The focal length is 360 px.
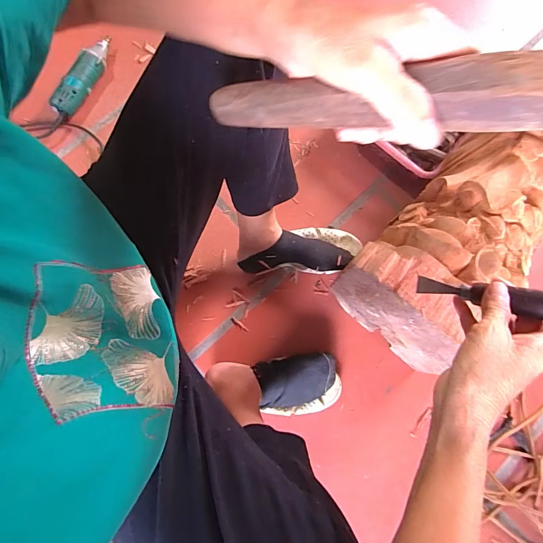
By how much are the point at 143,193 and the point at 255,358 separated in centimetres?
37.3

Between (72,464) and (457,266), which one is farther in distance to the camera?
(457,266)

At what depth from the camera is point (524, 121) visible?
176 millimetres

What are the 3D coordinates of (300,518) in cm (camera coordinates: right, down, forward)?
(2.5, 20.0, 31.1)

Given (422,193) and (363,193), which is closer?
(422,193)

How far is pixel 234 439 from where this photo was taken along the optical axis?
15.00 inches

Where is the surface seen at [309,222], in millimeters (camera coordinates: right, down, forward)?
(80, -104, 731)

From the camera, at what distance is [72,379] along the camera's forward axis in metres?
0.252

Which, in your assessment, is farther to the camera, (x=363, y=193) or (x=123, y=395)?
(x=363, y=193)

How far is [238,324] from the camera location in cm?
69.9

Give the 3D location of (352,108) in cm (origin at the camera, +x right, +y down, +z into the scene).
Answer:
(5.3, -10.7, 22.1)

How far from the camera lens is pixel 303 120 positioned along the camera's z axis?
246mm

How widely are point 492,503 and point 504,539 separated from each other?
2.11 inches

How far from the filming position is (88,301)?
278mm

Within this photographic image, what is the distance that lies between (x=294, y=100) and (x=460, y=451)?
0.272 meters

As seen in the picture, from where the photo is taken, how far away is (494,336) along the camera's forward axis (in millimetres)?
282

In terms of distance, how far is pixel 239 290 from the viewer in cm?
70.9

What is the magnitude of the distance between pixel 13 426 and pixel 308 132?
2.313 ft

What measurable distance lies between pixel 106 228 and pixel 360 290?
332 mm

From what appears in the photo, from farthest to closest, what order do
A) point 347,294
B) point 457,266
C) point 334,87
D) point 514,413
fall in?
point 514,413
point 347,294
point 457,266
point 334,87

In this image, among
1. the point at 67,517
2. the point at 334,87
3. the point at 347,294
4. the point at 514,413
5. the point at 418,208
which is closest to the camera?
the point at 67,517

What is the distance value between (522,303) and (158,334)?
31.9 cm

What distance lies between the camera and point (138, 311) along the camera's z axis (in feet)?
1.071
